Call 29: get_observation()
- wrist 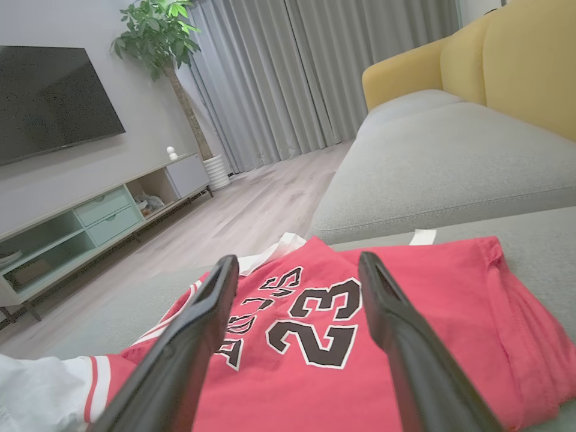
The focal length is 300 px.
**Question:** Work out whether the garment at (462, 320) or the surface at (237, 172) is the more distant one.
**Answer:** The surface at (237, 172)

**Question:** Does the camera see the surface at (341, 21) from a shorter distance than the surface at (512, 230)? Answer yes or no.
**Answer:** No

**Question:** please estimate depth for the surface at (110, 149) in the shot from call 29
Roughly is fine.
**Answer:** About 2.6 meters

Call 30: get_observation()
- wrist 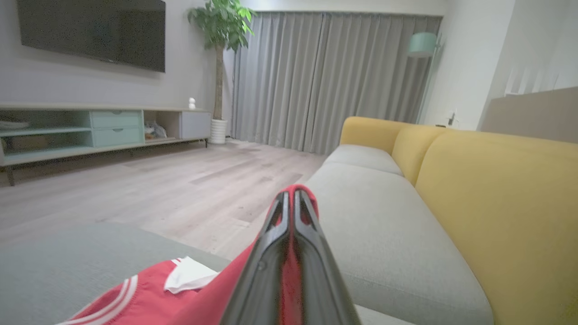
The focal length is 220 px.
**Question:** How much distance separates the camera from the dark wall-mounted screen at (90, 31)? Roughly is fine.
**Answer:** About 1.7 meters

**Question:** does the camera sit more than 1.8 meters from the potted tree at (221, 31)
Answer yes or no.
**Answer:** Yes

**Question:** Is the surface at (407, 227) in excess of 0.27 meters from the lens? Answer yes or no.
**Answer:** Yes

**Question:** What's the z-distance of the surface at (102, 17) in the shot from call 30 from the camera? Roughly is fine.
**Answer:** About 1.8 meters

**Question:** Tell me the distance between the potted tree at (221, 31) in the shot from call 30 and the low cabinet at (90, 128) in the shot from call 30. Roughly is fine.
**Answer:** About 2.1 meters

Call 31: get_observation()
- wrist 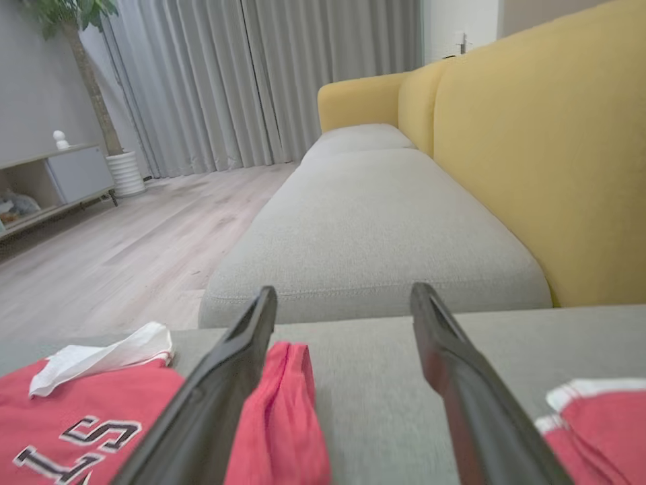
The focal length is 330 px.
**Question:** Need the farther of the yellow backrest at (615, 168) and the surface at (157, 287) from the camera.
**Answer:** The surface at (157, 287)

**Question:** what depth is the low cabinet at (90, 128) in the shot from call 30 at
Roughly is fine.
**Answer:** About 1.7 meters

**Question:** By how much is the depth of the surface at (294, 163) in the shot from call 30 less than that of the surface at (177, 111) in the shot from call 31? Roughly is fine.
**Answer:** 0.7 meters

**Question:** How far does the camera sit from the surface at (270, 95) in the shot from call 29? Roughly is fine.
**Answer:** About 3.6 meters

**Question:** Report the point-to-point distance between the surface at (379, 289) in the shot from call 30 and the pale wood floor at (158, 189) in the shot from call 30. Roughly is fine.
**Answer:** About 1.6 meters

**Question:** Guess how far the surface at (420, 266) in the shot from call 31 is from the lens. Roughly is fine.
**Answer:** About 0.5 meters

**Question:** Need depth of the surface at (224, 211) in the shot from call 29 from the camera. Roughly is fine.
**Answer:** About 2.4 meters

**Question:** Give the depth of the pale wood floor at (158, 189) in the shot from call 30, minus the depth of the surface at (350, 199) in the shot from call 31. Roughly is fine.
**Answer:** 0.8 meters

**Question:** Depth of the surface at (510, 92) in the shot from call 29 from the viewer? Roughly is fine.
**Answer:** About 1.0 meters

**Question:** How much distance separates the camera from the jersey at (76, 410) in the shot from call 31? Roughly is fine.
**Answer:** About 0.3 meters

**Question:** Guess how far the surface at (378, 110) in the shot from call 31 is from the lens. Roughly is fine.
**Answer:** About 2.5 meters

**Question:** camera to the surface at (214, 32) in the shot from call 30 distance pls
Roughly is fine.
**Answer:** About 2.8 meters

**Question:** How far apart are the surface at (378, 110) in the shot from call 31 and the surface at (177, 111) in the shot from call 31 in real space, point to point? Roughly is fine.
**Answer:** About 2.1 meters

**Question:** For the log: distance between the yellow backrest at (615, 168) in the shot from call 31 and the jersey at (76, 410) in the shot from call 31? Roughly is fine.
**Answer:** About 0.6 meters

